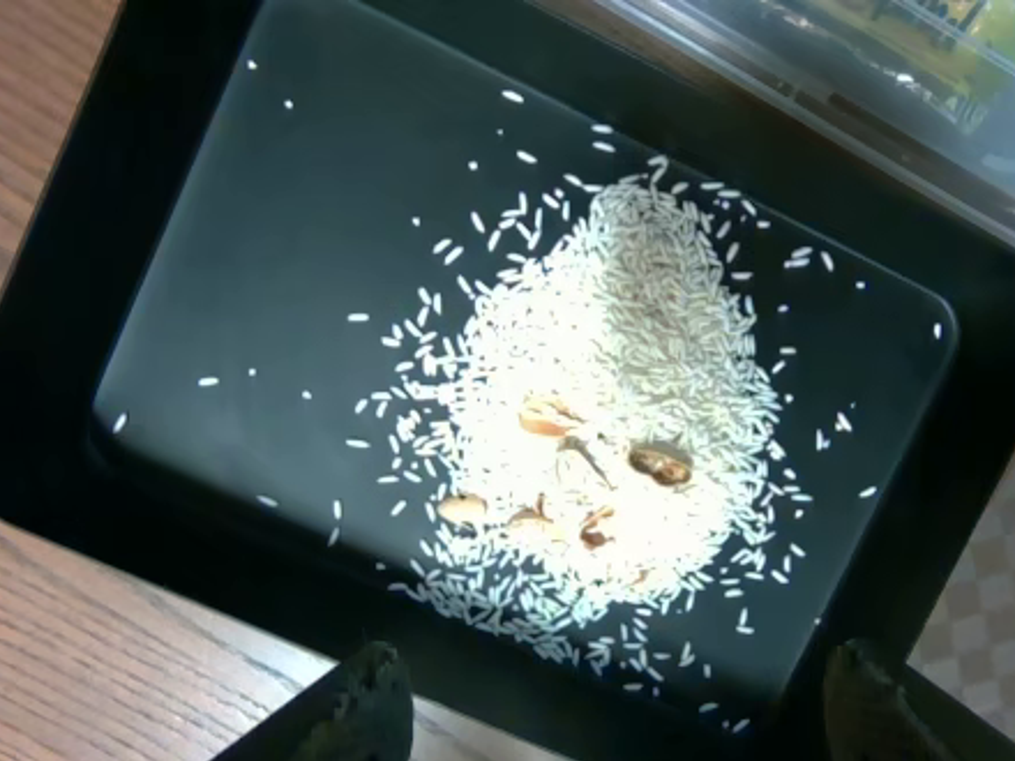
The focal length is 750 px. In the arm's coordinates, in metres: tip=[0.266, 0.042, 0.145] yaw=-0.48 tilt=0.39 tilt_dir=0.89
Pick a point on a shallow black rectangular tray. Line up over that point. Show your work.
Shallow black rectangular tray: pixel (49, 476)
Going straight down, the gripper lands at: (570, 486)
Error right in the image: about -0.157 m
Error up in the image: about 0.004 m
Image right, in the arm's axes = (cos(yaw), sin(yaw)) = (cos(-0.48), sin(-0.48)) = (0.887, -0.462)
Image up, in the arm's axes = (-sin(yaw), cos(yaw)) = (0.462, 0.887)
Move = error right * image right + error up * image up = -0.157 * (0.887, -0.462) + 0.004 * (0.462, 0.887) = (-0.137, 0.076) m
New position = tip + move = (0.266, 0.042) + (-0.137, 0.076) = (0.129, 0.118) m
Length of the move = sqrt((-0.137)^2 + 0.076^2) = 0.157 m
Lined up to begin with (within 0.02 m)? 0.157 >= 0.02, so no
